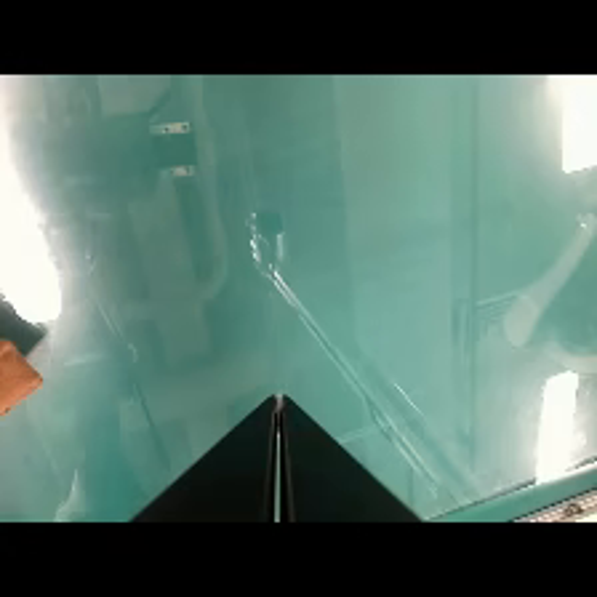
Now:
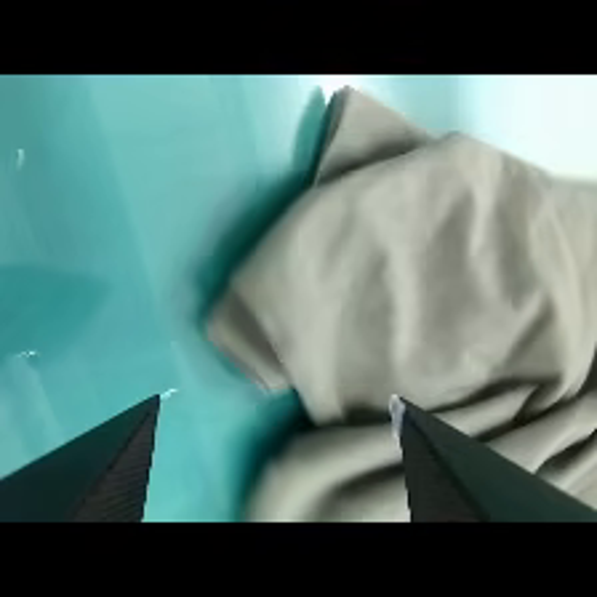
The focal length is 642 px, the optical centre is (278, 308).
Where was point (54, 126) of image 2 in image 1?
out of view
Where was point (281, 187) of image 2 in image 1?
out of view
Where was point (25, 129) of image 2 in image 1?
out of view
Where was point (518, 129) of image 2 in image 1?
out of view
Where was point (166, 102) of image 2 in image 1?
out of view
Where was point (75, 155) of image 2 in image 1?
out of view
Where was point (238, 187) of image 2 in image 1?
out of view
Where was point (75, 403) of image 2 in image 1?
out of view
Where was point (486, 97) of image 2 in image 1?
out of view
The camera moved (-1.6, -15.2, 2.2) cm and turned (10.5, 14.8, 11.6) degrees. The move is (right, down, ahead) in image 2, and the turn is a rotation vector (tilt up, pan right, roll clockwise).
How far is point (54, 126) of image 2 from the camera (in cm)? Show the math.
Same point in image 1: out of view, so can't triangulate
Estimated depth ~ 18.8 cm
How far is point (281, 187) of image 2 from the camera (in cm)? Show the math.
Same point in image 1: out of view, so can't triangulate
Estimated depth ~ 23.5 cm
